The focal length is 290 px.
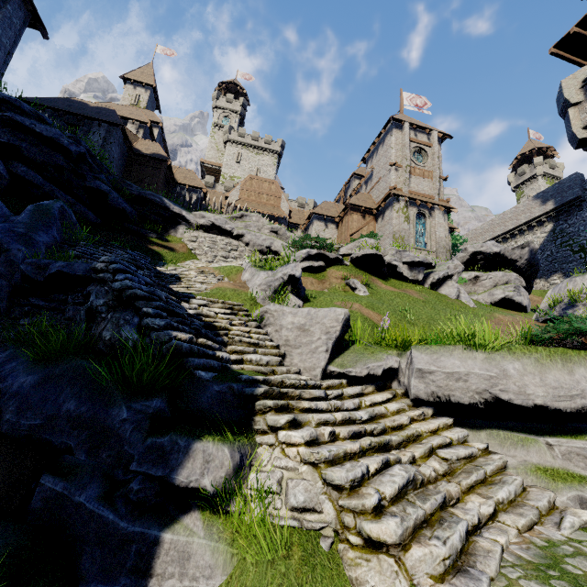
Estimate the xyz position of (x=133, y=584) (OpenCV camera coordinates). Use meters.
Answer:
(-1.63, 2.96, 2.98)

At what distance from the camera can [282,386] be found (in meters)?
5.14

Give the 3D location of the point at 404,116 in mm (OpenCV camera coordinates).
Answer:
(12589, -19946, 33156)

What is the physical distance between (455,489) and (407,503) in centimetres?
125

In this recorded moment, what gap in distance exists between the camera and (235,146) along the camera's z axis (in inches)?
2176

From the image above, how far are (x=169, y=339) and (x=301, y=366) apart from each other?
10.1 feet

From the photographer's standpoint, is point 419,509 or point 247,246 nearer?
point 419,509

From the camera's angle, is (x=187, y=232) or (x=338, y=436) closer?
(x=338, y=436)

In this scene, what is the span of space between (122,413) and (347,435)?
303 centimetres

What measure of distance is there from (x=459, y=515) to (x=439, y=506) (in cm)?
22

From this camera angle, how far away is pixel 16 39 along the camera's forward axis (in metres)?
16.1

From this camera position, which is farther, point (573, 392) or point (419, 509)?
point (573, 392)

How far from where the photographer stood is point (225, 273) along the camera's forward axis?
11914 millimetres

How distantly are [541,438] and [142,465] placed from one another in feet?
21.2

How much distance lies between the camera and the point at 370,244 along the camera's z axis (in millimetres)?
16000

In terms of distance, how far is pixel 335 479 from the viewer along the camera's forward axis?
3.20 meters

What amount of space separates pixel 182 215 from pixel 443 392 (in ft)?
60.6

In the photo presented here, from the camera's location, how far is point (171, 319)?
18.5 ft

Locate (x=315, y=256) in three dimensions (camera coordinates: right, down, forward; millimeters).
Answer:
(1049, -1808, 14289)

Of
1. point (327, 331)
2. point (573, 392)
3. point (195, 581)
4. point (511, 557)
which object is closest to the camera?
point (195, 581)

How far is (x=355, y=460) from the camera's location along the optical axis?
3873 mm

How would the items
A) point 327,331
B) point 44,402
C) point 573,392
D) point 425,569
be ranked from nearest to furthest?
point 425,569
point 44,402
point 573,392
point 327,331

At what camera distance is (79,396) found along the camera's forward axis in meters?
3.82
